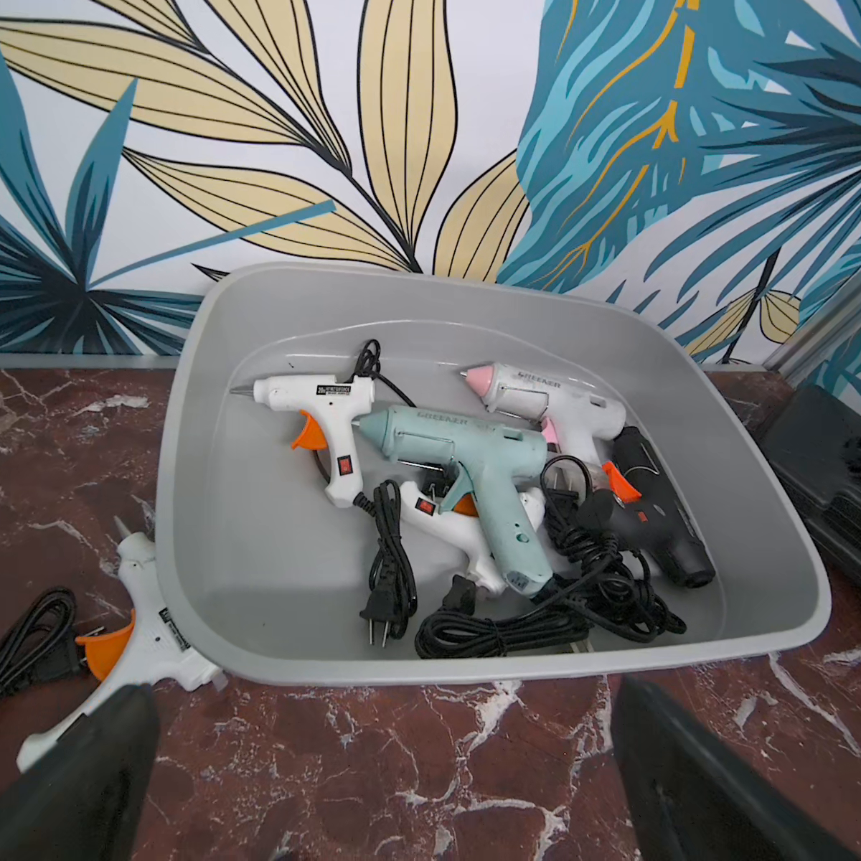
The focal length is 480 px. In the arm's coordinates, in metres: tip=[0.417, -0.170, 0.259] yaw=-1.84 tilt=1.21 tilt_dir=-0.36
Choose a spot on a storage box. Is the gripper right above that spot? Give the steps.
Storage box: at (263, 563)
Going straight down, the gripper lands at: (277, 822)
Gap right in the image ≈ -0.031 m
Gap up in the image ≈ 0.139 m
Image right, in the arm's axes = (cos(yaw), sin(yaw)) = (cos(-1.84), sin(-1.84)) = (-0.266, -0.964)
Image up, in the arm's axes = (-sin(yaw), cos(yaw)) = (0.964, -0.266)
Move = gap right × image right + gap up × image up = -0.031 × (-0.266, -0.964) + 0.139 × (0.964, -0.266) = (0.142, -0.007) m
Target = tip + move = (0.417, -0.170) + (0.142, -0.007) = (0.559, -0.177) m
Length of the move = √(0.142² + (-0.007)²) = 0.142 m
Lined up (within 0.02 m)? 0.142 ≥ 0.02, so no
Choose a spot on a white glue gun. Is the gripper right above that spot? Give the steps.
White glue gun: at (330, 402)
Going straight down, the gripper lands at: (277, 822)
Gap right in the image ≈ 0.002 m
Gap up in the image ≈ 0.258 m
Image right, in the arm's axes = (cos(yaw), sin(yaw)) = (cos(-1.84), sin(-1.84)) = (-0.266, -0.964)
Image up, in the arm's axes = (-sin(yaw), cos(yaw)) = (0.964, -0.266)
Move = gap right × image right + gap up × image up = 0.002 × (-0.266, -0.964) + 0.258 × (0.964, -0.266) = (0.248, -0.071) m
Target = tip + move = (0.417, -0.170) + (0.248, -0.071) = (0.665, -0.241) m
Length of the move = √(0.248² + (-0.071)²) = 0.258 m
Lined up (within 0.02 m)? 0.258 ≥ 0.02, so no
